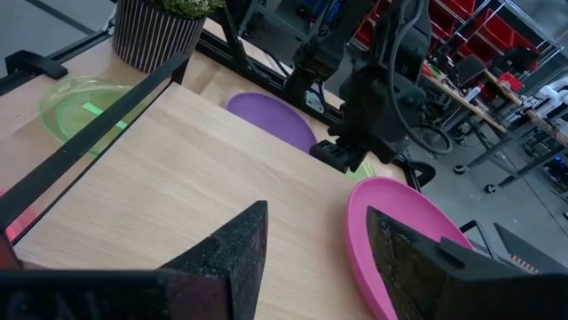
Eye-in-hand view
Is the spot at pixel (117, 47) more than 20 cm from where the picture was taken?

Yes.

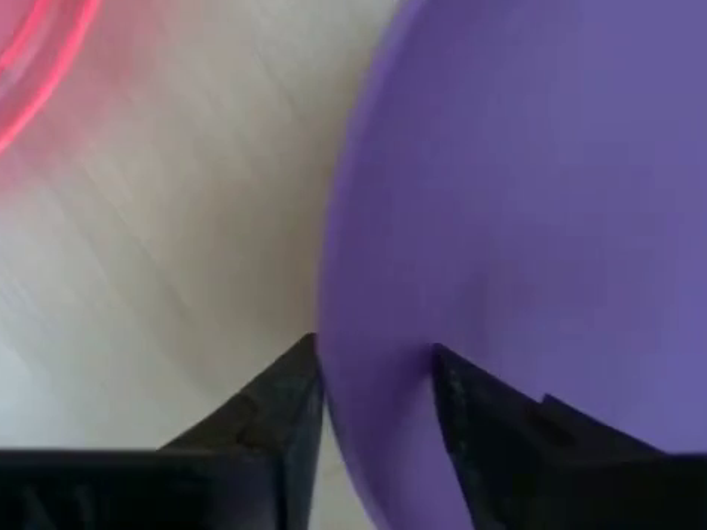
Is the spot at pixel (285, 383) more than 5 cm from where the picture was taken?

Yes.

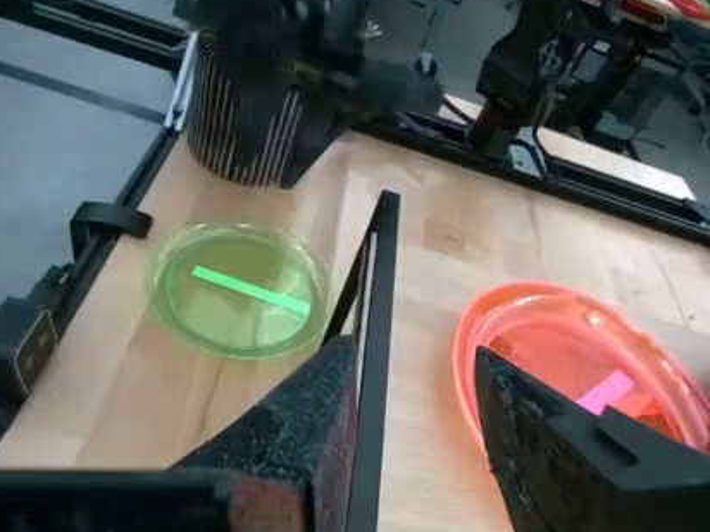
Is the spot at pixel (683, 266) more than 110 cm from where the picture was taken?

No.

